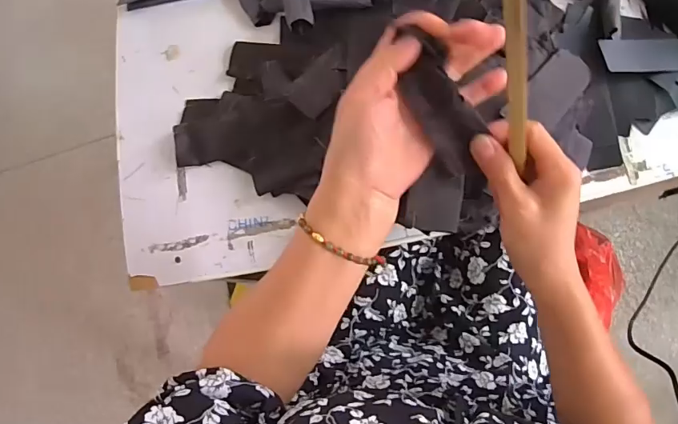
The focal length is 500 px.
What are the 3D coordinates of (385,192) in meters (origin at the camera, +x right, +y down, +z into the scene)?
(0.033, -0.014, 0.352)

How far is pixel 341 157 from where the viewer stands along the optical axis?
33.9cm

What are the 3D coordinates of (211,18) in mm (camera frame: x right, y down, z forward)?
(-173, -256, 610)

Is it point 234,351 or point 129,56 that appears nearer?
point 234,351

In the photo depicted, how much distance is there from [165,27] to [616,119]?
611 millimetres

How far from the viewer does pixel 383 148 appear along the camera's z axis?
0.338m

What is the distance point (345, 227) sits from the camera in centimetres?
34.9

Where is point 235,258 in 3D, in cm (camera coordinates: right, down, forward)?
(-12.0, 5.4, 56.0)

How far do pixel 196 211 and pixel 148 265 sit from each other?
9.1cm

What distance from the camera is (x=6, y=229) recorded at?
58.30 inches

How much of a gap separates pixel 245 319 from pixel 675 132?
0.558 metres

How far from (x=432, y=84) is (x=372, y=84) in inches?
1.71

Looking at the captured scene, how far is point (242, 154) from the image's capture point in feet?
1.837

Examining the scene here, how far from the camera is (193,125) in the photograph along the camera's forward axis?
57.2 cm

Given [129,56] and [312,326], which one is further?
[129,56]

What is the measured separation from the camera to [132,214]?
0.582 meters

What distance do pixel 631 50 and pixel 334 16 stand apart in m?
0.377

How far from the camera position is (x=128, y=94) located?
61.9 cm

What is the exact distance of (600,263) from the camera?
3.657 ft

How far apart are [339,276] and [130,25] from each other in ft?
1.714
